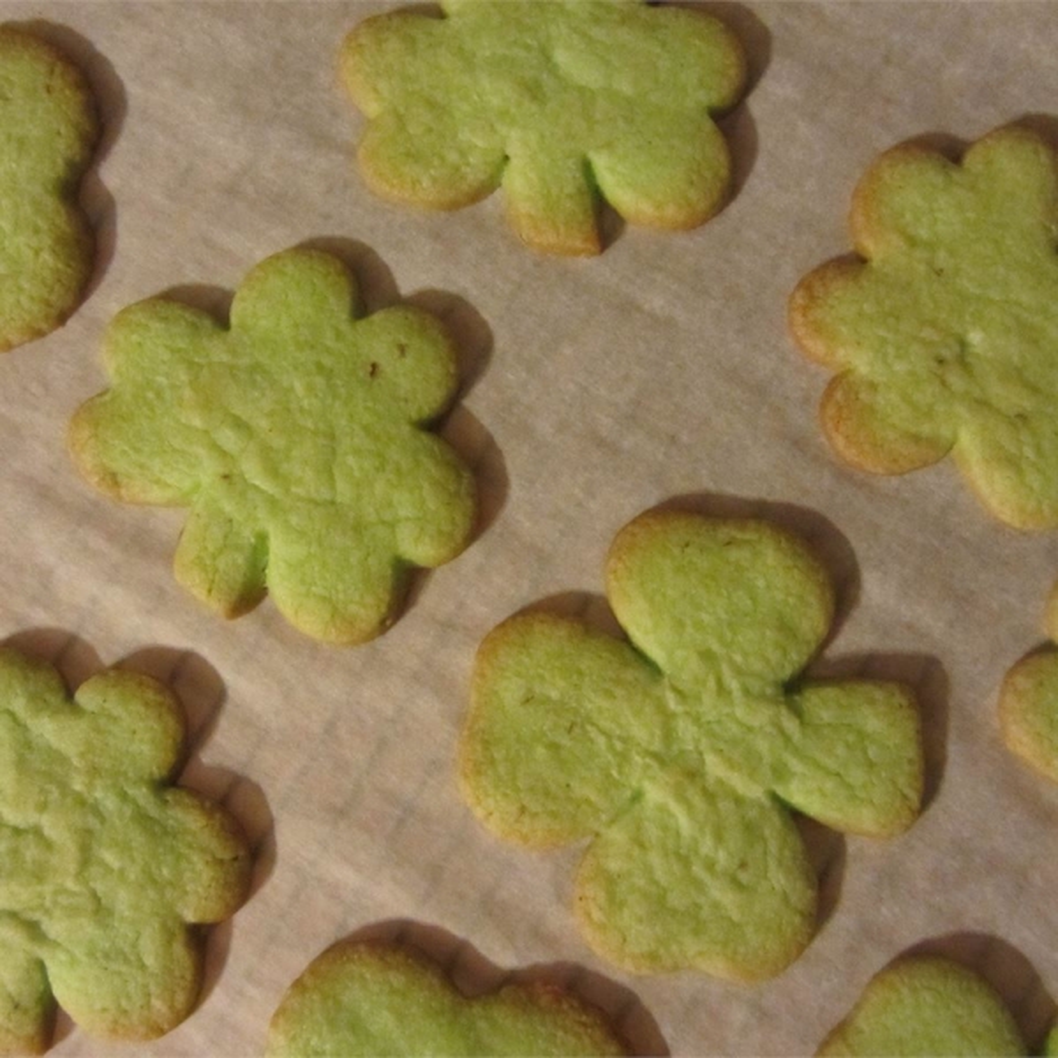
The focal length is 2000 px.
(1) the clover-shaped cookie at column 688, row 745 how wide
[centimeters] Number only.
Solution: 6.7
